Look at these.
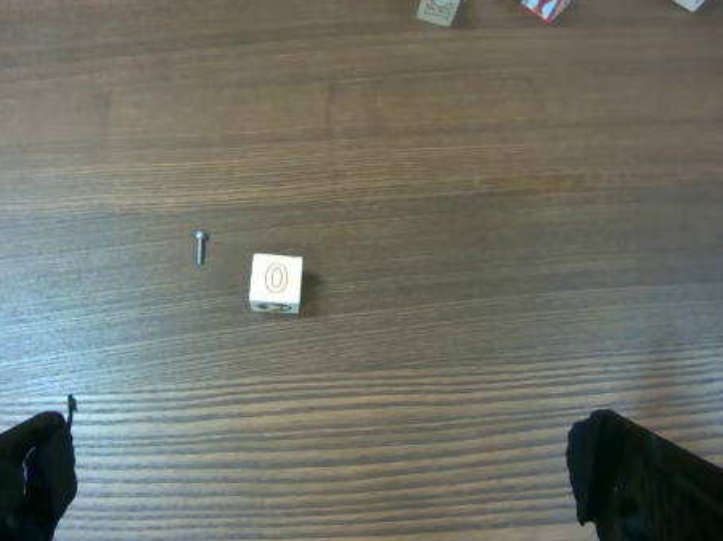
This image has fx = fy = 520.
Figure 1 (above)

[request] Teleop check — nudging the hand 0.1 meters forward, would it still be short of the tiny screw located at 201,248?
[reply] Yes.
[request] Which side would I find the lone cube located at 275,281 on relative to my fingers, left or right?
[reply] Left.
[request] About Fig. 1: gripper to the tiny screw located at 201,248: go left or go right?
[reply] Left.
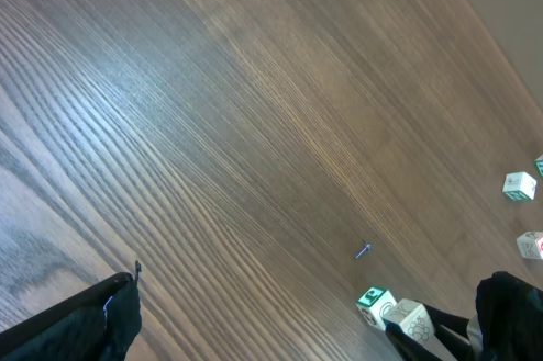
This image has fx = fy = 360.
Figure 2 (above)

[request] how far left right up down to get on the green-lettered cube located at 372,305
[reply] Right: 0.059 meters, down: 0.217 meters.
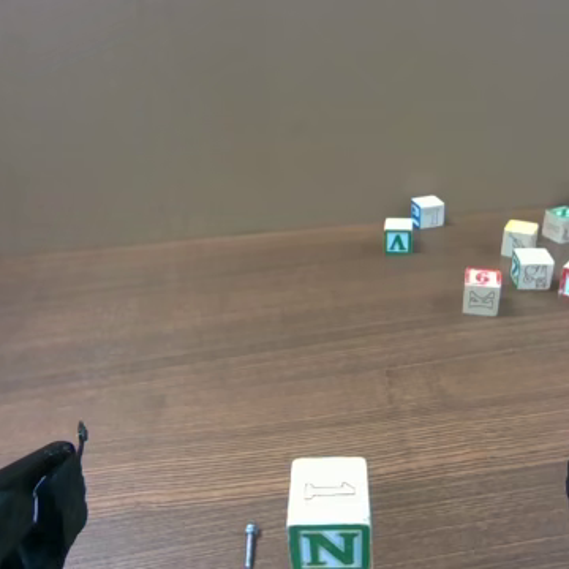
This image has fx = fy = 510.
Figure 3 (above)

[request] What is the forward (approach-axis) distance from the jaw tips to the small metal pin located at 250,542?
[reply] Roughly 0.112 meters.
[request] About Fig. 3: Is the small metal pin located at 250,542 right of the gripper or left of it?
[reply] Left.
